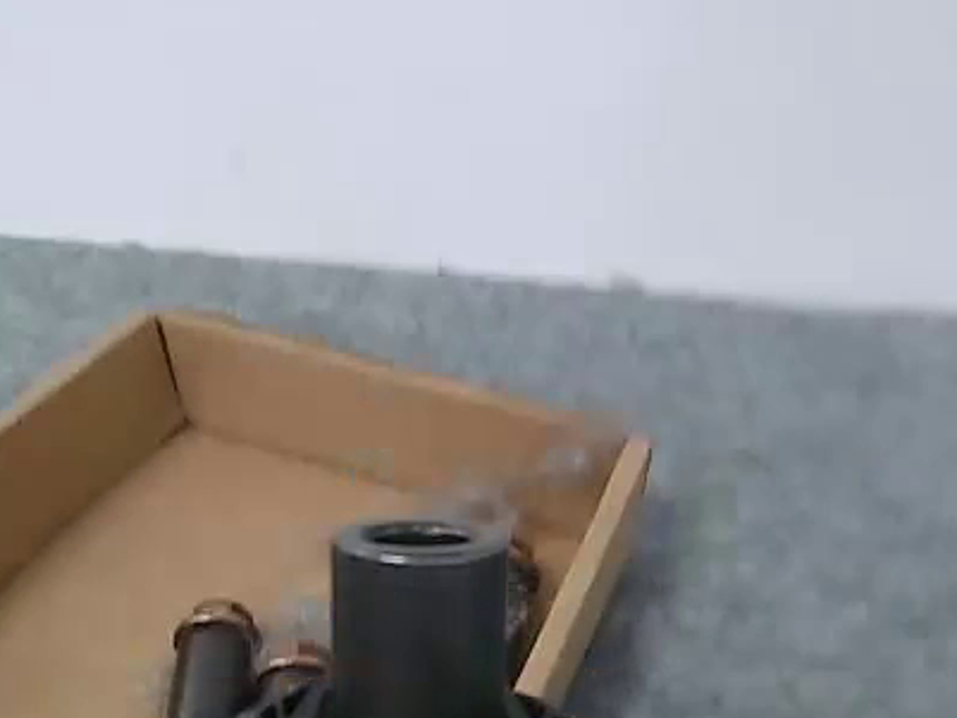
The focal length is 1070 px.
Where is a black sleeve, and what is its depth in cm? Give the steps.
Location: (418, 690)
Edges: (328, 699), (507, 703)
Size in the image = sqrt((507 - 328)^2 + (703 - 699)^2) = 179 px
Physical size: about 2.0 cm
Distance from the camera = focal length * physical size / size in the image = 1070 * 2.0 / 179 = 12.0 cm
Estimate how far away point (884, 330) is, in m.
0.37
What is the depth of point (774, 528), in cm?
30.0
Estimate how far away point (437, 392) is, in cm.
28.2
